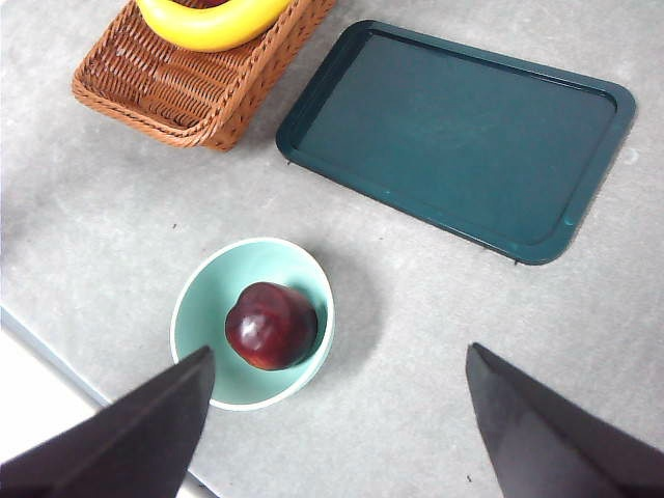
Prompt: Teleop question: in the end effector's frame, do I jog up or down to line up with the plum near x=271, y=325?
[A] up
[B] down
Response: [B] down

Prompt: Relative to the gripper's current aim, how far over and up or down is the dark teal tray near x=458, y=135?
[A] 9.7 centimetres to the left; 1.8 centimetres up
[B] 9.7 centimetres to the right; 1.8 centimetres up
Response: [B] 9.7 centimetres to the right; 1.8 centimetres up

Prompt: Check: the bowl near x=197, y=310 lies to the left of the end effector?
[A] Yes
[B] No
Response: [A] Yes

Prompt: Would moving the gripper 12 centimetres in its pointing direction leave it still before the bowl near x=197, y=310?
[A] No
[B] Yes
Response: [B] Yes

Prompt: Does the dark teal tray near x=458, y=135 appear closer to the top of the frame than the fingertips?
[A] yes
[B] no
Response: [A] yes

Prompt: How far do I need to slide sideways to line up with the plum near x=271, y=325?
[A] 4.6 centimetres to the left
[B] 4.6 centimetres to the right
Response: [A] 4.6 centimetres to the left

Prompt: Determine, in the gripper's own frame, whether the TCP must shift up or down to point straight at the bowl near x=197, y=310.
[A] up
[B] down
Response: [B] down

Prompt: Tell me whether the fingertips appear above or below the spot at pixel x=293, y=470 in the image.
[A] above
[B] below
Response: [A] above

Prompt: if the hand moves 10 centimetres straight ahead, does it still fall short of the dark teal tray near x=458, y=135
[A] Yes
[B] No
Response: [A] Yes

